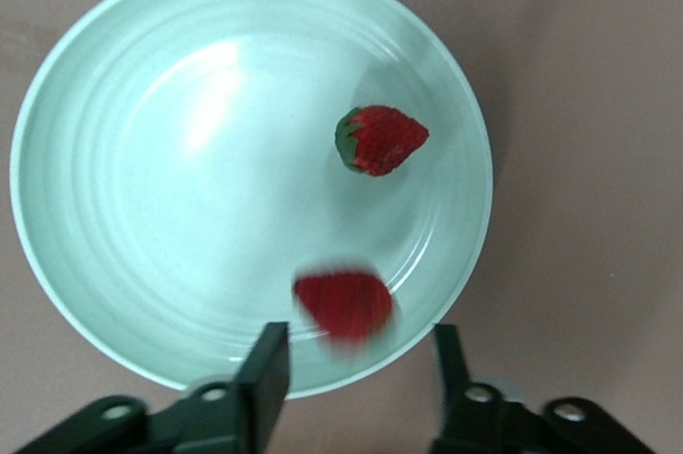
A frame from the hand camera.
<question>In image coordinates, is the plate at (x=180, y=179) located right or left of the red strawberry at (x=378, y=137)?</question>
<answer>left</answer>
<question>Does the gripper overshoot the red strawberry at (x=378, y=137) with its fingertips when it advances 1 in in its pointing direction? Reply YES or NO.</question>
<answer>NO</answer>
